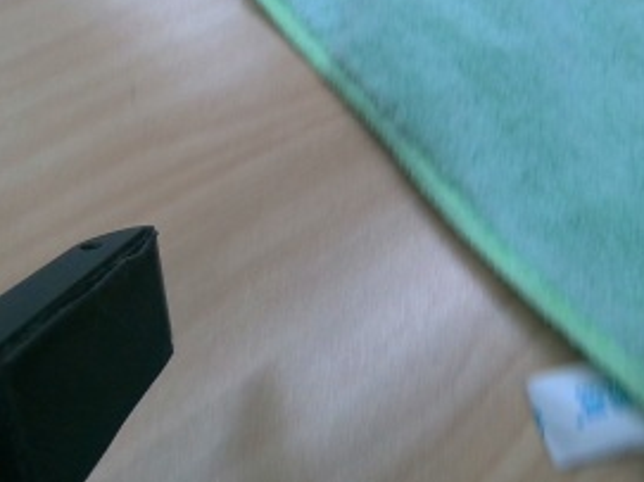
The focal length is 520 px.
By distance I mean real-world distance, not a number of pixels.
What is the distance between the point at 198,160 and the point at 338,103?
0.158 ft

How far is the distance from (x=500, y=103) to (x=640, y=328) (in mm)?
82

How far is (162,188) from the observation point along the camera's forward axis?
0.534 feet

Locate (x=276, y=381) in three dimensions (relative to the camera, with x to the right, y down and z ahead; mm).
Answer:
(-11, 35, 130)

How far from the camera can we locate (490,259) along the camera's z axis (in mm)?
137

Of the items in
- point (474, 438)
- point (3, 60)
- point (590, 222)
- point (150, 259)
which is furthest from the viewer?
point (3, 60)

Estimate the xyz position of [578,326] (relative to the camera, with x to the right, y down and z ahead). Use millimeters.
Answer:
(66, 22, 125)

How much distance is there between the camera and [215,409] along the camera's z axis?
12.9cm

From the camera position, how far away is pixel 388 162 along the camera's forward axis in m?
0.157

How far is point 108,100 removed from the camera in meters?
0.183

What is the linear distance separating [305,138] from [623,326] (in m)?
0.107

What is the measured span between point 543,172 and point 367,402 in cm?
8.5

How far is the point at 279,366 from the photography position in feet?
0.433

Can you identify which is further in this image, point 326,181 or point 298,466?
point 326,181

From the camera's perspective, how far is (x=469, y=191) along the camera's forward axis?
0.487 ft

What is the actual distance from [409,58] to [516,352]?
0.106m

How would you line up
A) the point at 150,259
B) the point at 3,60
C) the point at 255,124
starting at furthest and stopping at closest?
the point at 3,60 > the point at 255,124 > the point at 150,259

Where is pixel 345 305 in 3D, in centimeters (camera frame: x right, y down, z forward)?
(0.7, 1.7, 13.7)

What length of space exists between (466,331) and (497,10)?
12.3 cm

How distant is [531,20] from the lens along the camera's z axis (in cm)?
17.9

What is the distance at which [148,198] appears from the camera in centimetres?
16.1

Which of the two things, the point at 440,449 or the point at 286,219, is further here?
the point at 286,219

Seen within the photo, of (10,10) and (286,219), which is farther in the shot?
(10,10)
